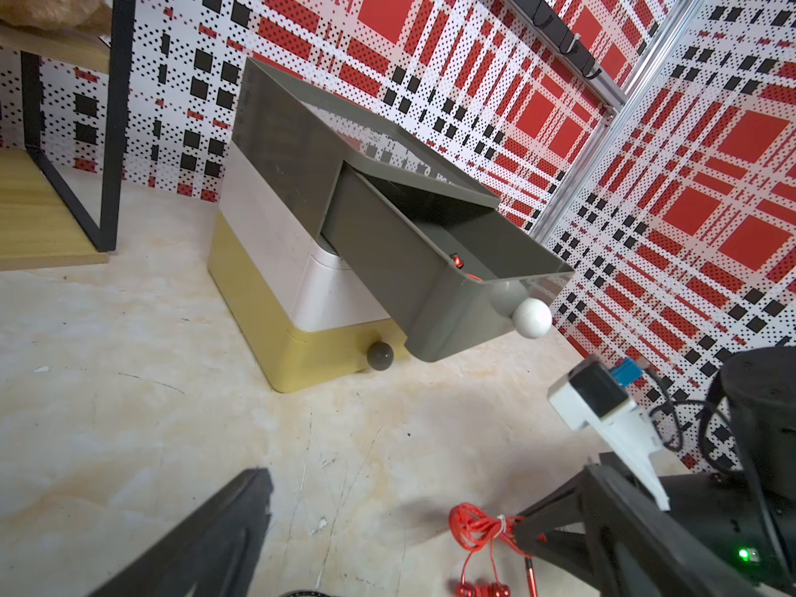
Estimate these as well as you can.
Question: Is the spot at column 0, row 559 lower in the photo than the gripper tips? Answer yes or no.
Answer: Yes.

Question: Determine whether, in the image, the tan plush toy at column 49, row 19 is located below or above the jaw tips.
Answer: Above.

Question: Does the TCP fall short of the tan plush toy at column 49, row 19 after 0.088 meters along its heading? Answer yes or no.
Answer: Yes.

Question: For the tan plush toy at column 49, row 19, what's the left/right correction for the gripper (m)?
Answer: 0.23 meters left.

